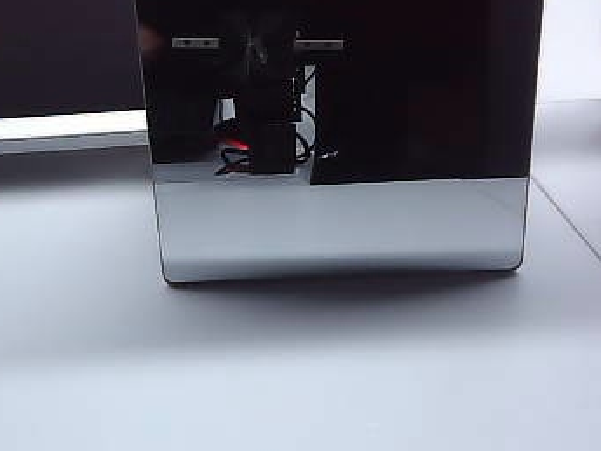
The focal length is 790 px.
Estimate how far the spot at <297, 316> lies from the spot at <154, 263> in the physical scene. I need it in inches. 4
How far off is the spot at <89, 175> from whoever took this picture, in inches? 24
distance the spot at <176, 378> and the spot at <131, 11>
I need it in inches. 14
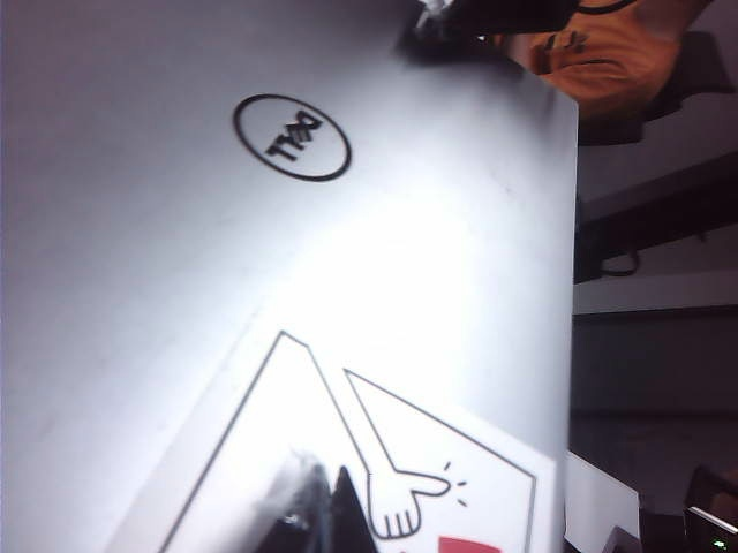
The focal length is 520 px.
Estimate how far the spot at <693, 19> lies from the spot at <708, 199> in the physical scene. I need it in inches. 29
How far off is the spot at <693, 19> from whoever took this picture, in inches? 37
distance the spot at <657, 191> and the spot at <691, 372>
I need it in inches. 64
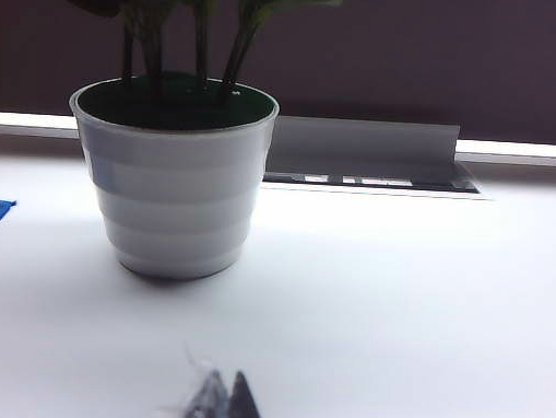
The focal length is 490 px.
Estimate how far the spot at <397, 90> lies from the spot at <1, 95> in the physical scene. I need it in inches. 21
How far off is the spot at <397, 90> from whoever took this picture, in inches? 26
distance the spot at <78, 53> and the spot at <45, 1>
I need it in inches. 3
